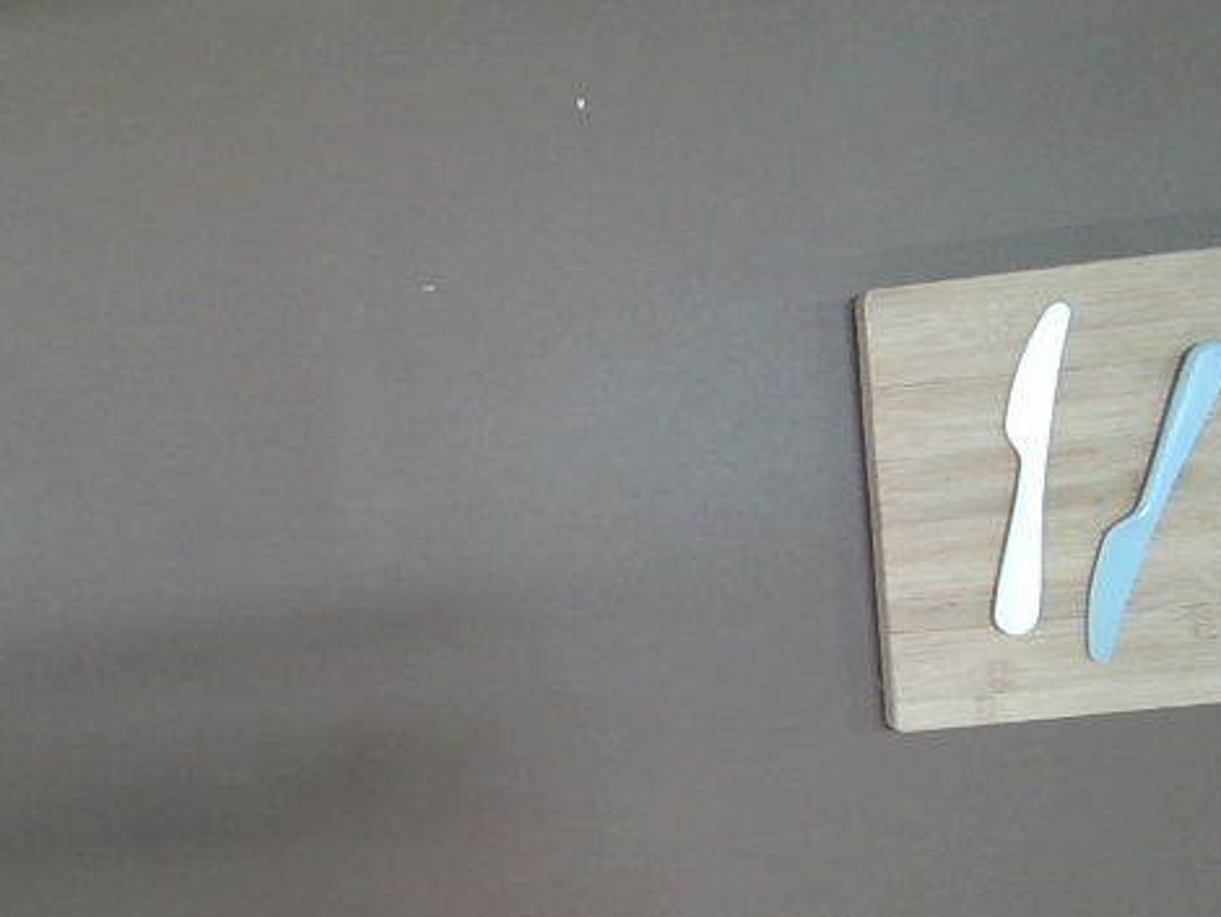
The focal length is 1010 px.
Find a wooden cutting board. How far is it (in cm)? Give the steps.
Position in the image: (1209, 635)
Endpoints: (1074, 266), (1112, 711)
Size in the image = √((1112 - 1074)² + (711 - 266)²) = 447 px
Real size ≈ 23.9 cm
Distance = focal length × real size / size in the image = 1010 × 23.9 / 447 = 54.0 cm
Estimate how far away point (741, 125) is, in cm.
53.3
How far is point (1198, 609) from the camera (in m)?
0.54
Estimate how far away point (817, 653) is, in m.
0.56
